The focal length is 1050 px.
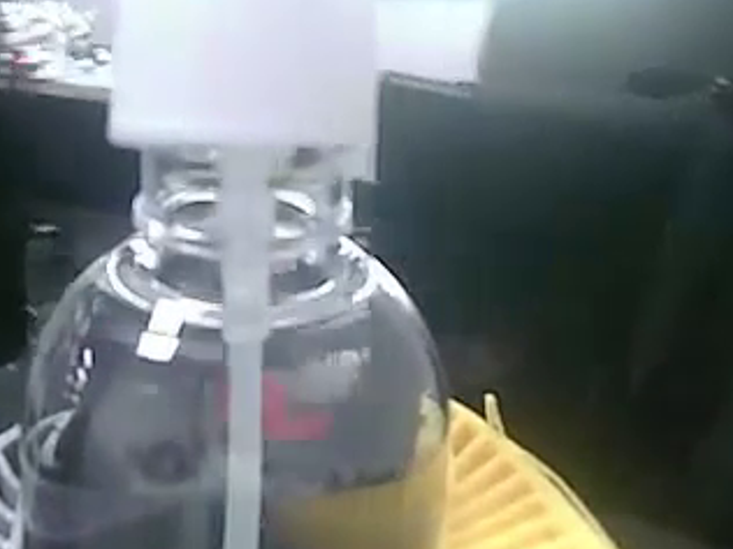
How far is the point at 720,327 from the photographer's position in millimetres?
573

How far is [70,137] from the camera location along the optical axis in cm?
212.6

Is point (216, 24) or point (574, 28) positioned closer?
point (216, 24)

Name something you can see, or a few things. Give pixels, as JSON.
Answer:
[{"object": "clear bottle", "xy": [216, 371]}]

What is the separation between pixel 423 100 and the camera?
0.629 m

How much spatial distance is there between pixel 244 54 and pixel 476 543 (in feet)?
0.172

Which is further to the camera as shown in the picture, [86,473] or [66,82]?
[66,82]

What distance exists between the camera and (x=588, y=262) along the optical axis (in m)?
0.600

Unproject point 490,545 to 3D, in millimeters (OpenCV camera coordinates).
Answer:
(12, 26, 104)

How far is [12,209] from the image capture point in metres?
2.120

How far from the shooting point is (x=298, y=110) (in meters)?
0.084

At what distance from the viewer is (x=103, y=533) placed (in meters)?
0.093

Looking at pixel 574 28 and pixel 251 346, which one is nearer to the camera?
pixel 251 346

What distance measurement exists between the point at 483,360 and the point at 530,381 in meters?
0.032

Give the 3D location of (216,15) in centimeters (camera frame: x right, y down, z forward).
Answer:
(-1.2, -2.1, 8.2)

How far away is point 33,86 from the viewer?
2.118 m

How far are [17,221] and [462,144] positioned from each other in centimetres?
170.4

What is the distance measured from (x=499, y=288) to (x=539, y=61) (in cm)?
20.8
